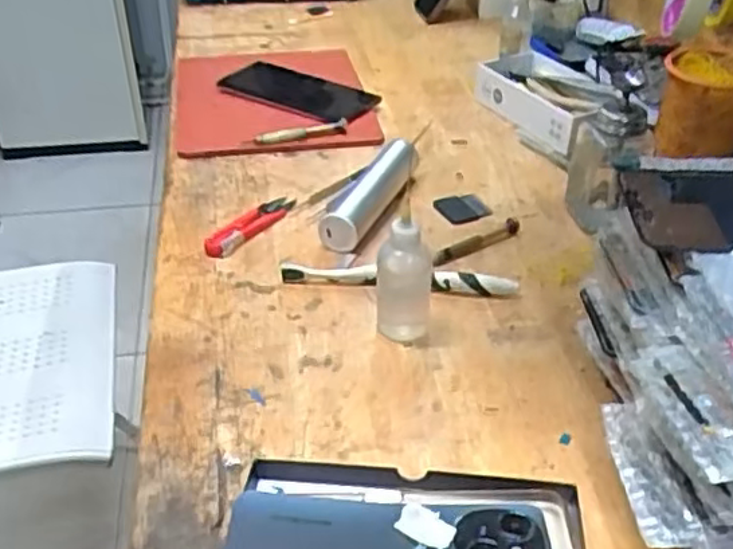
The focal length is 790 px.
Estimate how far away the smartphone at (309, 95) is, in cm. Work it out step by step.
Edge pixels: (231, 72), (369, 111)
Real size parallel to the image plane ~ 15.8 cm
Apparent size = sqrt((369 - 231)**2 + (111 - 72)**2) = 143 px
Distance from the camera = focal length * real size / apparent size = 790 * 15.8 / 143 = 87.3 cm
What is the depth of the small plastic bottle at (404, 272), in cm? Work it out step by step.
Edge pixels: (406, 216), (401, 344)
Real size parallel to the image plane ~ 8.7 cm
Apparent size = sqrt((406 - 401)**2 + (344 - 216)**2) = 128 px
Distance from the camera = focal length * real size / apparent size = 790 * 8.7 / 128 = 53.7 cm
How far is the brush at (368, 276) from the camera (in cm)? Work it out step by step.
Edge pixels: (279, 270), (519, 287)
Real size parallel to the image plane ~ 18.1 cm
Apparent size = sqrt((519 - 279)**2 + (287 - 270)**2) = 241 px
Distance from the camera = focal length * real size / apparent size = 790 * 18.1 / 241 = 59.3 cm
